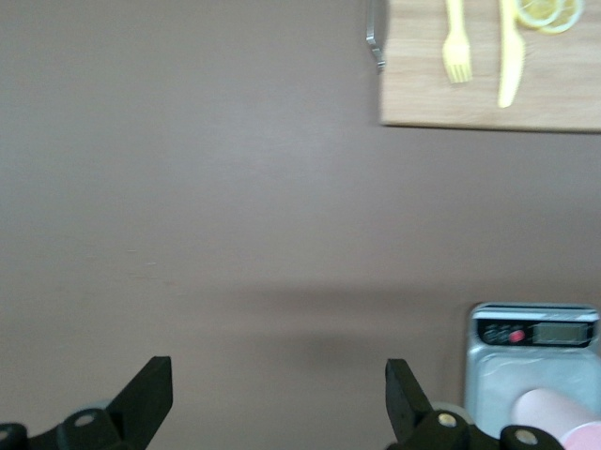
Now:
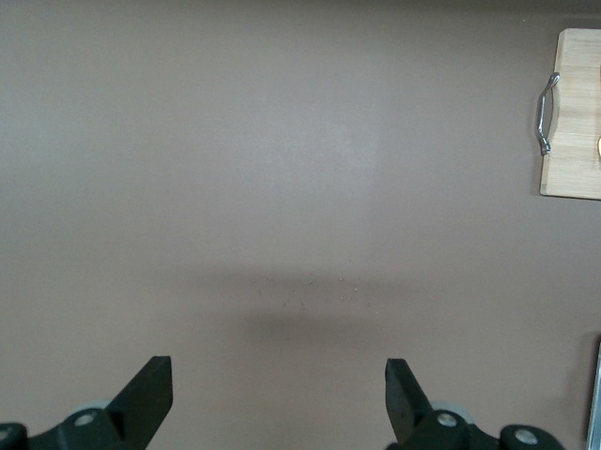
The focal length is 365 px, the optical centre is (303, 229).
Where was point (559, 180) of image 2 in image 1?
[399, 102]
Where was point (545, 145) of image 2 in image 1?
[380, 59]
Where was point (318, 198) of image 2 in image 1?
[92, 144]
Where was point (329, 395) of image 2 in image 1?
hidden
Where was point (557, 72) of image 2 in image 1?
out of view
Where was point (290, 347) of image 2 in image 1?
[74, 344]
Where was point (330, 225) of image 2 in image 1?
[110, 180]
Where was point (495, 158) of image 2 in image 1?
[317, 80]
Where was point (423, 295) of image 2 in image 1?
[239, 266]
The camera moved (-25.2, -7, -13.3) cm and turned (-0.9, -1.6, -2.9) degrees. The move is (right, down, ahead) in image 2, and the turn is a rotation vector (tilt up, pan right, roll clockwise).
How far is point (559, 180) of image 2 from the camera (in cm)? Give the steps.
Same point in image 1: (399, 102)
Lens distortion: small
With the camera's turn undone = (399, 102) rotated by (0.9, 1.6, 2.9) degrees = (417, 100)
Shift in x = 417 − 559 = -142 px
Pixels from centre = 417 − 303 = 114 px
Depth = (focal length × move right − pixels from centre × move ahead) ÷ shift = (365 × (-25.2) − 114 × (-13.3)) ÷ (-142) = (-9198 − (-1516.2)) ÷ (-142) = -7681.8 ÷ (-142) = 54.1 cm
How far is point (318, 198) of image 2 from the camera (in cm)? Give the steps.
Same point in image 1: (92, 144)
Lens distortion: small
With the camera's turn undone = (92, 144) rotated by (0.9, 1.6, 2.9) degrees = (109, 129)
Shift in x = 109 − 318 = -209 px
Pixels from centre = 109 − 303 = -194 px
Depth = (focal length × move right − pixels from centre × move ahead) ÷ shift = (365 × (-25.2) − (-194) × (-13.3)) ÷ (-209) = (-9198 − 2580.2) ÷ (-209) = -11778.2 ÷ (-209) = 56.4 cm
